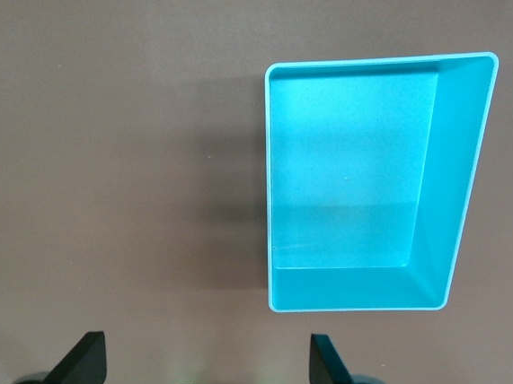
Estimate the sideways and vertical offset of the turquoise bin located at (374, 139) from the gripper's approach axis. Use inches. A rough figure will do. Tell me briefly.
Go 8 inches to the right and 5 inches up.
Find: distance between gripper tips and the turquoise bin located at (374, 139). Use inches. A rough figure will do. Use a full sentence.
The distance separating the turquoise bin located at (374, 139) from the fingertips is 17 inches.
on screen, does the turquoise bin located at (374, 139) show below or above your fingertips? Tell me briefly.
In the image, the turquoise bin located at (374, 139) is above the fingertips.
